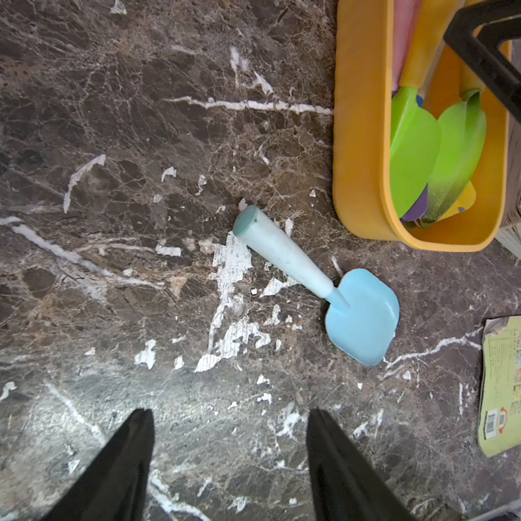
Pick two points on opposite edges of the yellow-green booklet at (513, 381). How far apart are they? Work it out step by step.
Actual span ≈ 17.9 cm
Endpoints: (513, 446), (514, 316)
Span in pixels = √((514 − 513)² + (446 − 316)²) = 130 px
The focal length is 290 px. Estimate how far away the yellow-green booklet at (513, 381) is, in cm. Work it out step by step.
Distance from the camera = focal length × actual span / span in pixels = 290 × 17.9 / 130 = 39.9 cm
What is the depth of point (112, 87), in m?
0.189
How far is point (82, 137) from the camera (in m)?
0.183
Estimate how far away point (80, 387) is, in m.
0.186
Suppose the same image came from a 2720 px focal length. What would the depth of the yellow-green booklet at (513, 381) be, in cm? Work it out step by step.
Distance from the camera = focal length × actual span / span in pixels = 2720 × 17.9 / 130 = 374.5 cm
